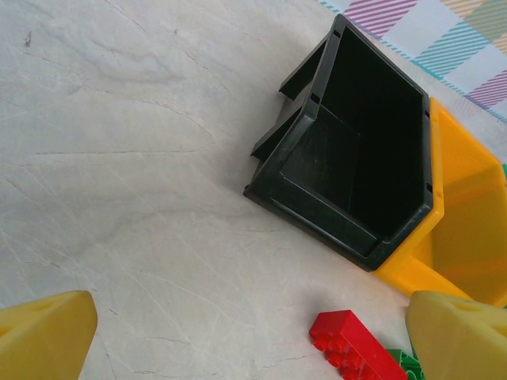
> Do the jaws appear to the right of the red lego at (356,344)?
no
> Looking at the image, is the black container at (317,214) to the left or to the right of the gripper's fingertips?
right
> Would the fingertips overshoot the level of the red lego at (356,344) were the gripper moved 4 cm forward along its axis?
no
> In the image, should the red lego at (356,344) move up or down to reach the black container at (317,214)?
up
